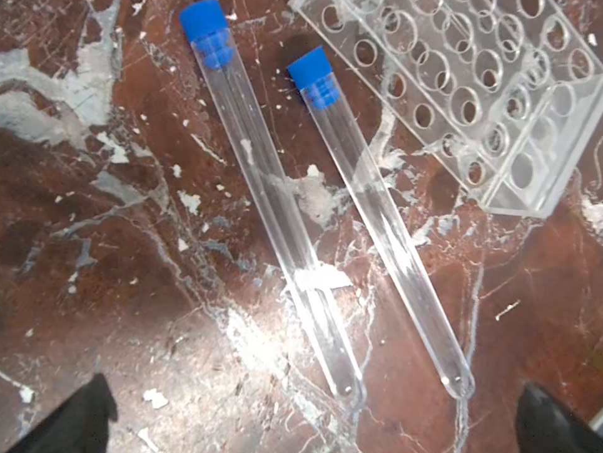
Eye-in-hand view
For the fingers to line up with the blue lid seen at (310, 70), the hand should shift 0.002 m to the right.
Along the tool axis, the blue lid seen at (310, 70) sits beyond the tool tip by 0.103 m.
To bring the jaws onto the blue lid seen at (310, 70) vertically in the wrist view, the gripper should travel 0.046 m up.
